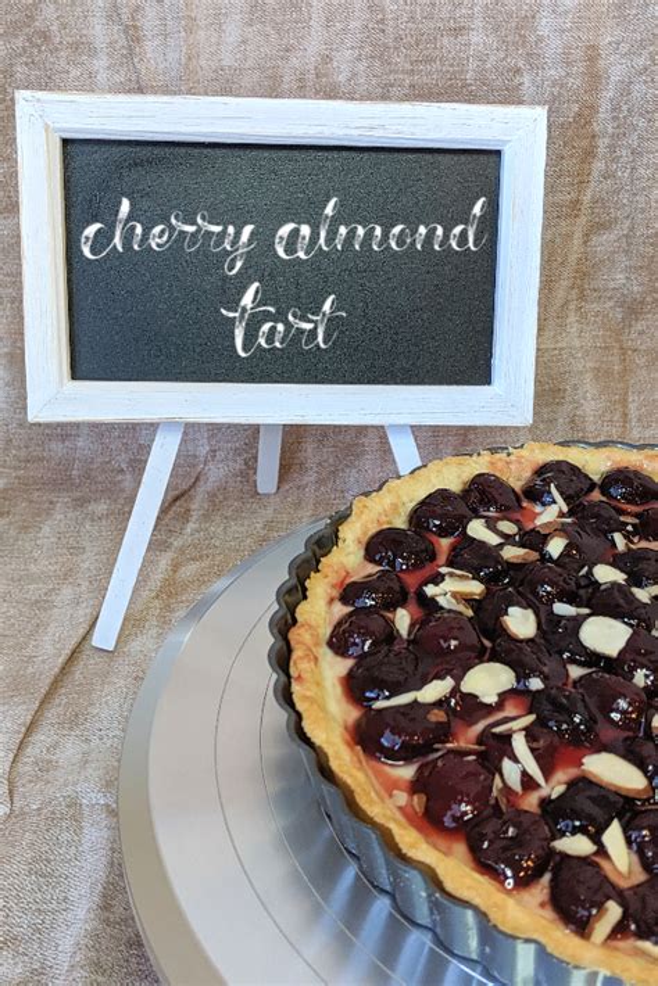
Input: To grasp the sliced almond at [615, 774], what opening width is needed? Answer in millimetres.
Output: 9 mm
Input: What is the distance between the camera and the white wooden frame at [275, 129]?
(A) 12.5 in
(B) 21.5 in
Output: B
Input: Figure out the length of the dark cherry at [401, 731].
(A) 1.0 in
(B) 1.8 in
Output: A
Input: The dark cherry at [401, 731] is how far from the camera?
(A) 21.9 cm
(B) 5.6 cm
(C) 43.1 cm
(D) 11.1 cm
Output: C
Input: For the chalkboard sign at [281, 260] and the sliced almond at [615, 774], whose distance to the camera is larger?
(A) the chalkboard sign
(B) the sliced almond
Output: A
